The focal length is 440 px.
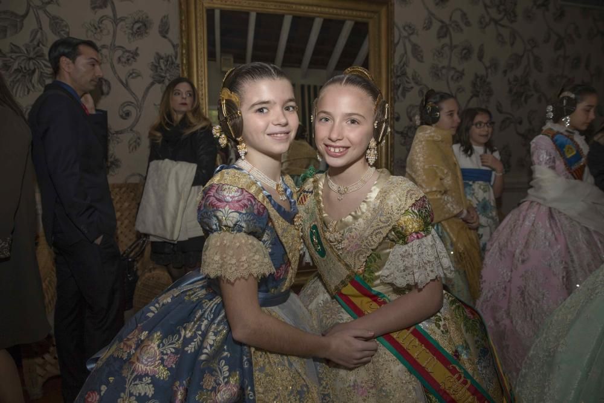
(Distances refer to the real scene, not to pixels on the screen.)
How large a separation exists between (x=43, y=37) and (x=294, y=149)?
5.03ft

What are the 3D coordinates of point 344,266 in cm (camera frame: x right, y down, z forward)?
(10, 16, 109)

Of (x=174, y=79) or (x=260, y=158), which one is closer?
(x=260, y=158)

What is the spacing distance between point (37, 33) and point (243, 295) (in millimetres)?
2345

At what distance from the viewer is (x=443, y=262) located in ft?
3.38

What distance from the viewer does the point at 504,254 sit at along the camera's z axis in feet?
7.56

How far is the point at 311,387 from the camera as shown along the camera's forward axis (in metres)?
0.96

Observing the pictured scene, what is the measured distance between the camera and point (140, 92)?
8.78 feet

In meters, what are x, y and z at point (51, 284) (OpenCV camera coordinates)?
(-1.27, 0.42, 2.24)

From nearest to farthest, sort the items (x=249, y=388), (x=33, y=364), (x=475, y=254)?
(x=249, y=388) → (x=33, y=364) → (x=475, y=254)

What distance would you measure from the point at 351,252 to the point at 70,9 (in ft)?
7.75

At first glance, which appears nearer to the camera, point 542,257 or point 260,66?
point 260,66

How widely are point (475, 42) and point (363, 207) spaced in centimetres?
288

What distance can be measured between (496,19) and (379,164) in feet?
5.01

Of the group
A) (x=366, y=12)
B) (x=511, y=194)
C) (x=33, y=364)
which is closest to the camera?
(x=33, y=364)

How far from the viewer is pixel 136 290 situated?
93.2 inches

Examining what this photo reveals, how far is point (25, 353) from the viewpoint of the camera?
2.13m

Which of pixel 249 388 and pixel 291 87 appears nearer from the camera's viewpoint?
pixel 249 388

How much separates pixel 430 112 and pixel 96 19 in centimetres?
204

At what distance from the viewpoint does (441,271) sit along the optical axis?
3.32ft

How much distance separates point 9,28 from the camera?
2.40 meters

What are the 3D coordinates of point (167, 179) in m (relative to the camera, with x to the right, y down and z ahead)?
(-0.71, -0.11, 2.32)

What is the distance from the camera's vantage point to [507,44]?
3.48m
